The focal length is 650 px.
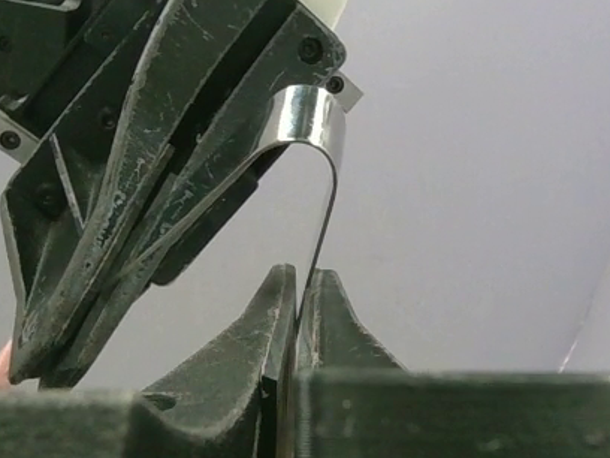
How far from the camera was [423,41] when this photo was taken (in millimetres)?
660

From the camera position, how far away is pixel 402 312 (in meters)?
0.795

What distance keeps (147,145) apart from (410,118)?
0.560 meters

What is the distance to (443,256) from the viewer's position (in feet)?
2.541

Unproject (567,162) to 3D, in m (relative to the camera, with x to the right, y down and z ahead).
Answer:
(0.312, -0.079, 0.755)

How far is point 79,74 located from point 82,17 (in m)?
0.073

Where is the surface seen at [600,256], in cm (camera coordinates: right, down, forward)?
(38.2, 3.6, 82.4)

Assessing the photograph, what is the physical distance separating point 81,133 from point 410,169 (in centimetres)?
56.0

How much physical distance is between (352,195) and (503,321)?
283 millimetres

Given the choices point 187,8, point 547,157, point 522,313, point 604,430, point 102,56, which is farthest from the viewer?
point 522,313

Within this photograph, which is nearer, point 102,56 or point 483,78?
point 102,56

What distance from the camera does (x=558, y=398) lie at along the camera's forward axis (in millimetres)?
37

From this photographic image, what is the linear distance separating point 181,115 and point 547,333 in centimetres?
79.4

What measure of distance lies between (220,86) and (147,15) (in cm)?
3.0

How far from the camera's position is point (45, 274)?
16.6 cm

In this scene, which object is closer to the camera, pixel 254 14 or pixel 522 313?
pixel 254 14

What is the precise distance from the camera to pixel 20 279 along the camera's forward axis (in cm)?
17.2

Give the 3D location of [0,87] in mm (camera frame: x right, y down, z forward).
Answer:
(-122, -57, 263)

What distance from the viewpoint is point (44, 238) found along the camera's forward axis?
18.4cm

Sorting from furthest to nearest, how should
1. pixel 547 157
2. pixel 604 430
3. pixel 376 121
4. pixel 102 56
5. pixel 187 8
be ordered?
pixel 547 157 > pixel 376 121 > pixel 102 56 > pixel 187 8 > pixel 604 430

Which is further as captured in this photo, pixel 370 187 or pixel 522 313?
pixel 522 313

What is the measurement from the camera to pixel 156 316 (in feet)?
2.387

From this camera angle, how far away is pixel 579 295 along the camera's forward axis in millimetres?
844
